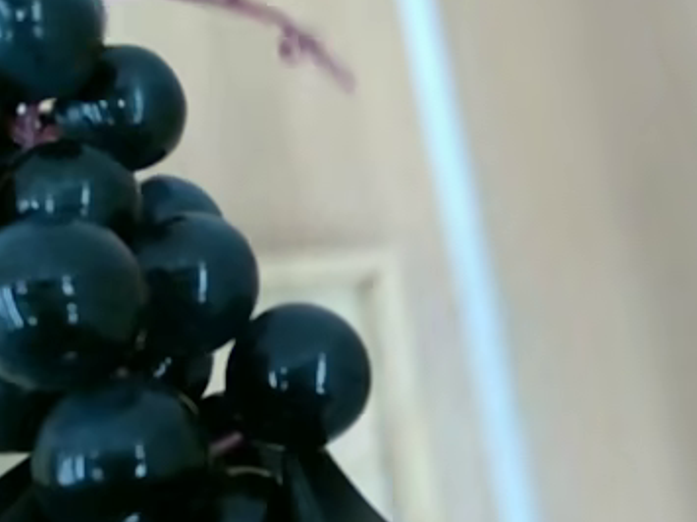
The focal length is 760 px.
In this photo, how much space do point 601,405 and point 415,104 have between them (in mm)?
138

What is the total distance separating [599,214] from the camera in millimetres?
319

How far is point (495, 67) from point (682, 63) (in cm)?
8.5

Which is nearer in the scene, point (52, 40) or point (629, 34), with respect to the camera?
point (52, 40)

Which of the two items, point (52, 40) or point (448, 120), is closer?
point (52, 40)

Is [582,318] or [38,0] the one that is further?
[582,318]

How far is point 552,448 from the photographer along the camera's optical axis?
292 mm

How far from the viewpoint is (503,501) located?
28.3cm

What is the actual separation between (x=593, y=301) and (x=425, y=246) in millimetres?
71

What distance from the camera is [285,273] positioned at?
26.2 cm

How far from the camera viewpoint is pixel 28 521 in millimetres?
88

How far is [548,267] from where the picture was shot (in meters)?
0.309

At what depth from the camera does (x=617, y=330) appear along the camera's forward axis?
12.14 inches

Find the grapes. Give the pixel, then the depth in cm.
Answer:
(61, 287), 8.7 cm

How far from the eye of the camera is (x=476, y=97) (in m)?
0.320

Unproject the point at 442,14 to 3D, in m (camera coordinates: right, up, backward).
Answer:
(0.039, 0.104, -0.327)

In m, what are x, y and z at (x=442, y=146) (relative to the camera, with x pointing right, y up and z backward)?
(0.037, 0.046, -0.312)
